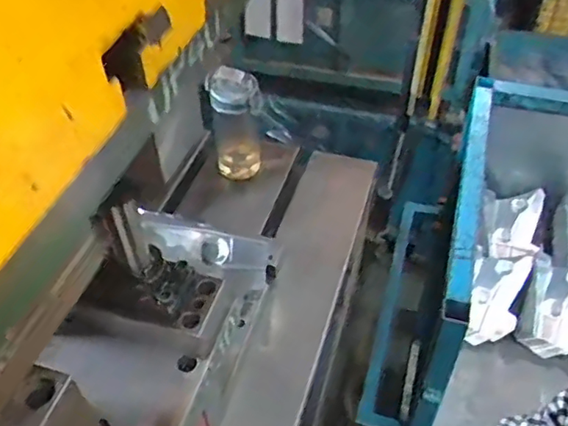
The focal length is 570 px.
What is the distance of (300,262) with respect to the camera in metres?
0.814

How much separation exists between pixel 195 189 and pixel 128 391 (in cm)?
46.1

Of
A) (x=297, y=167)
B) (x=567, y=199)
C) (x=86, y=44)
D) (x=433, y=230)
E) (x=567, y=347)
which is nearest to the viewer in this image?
(x=86, y=44)

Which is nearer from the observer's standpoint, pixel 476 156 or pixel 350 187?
pixel 350 187

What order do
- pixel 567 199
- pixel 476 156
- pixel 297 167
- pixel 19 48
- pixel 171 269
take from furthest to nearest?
pixel 567 199 → pixel 476 156 → pixel 297 167 → pixel 171 269 → pixel 19 48

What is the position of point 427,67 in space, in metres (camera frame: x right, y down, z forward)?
(0.209, -0.212, 0.840)

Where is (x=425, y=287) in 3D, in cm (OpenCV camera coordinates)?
(46.9, 24.7, 190.1)

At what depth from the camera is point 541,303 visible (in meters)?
1.197

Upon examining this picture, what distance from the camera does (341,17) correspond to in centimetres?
175.1

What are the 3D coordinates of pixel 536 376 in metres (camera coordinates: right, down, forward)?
(0.509, 0.329, 1.162)

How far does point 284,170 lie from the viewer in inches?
37.45

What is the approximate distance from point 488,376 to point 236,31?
1.206 m

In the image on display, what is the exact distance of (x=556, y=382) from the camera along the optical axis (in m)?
1.144

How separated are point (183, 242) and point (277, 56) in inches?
49.96

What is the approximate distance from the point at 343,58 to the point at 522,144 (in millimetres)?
626

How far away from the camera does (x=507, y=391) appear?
1.143m

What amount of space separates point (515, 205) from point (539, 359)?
0.362 metres

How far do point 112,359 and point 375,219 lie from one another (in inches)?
22.04

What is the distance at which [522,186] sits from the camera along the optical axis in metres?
1.453

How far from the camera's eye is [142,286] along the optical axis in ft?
1.732

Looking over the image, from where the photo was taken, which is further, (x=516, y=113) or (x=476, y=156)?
(x=516, y=113)

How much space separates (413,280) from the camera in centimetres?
188.5
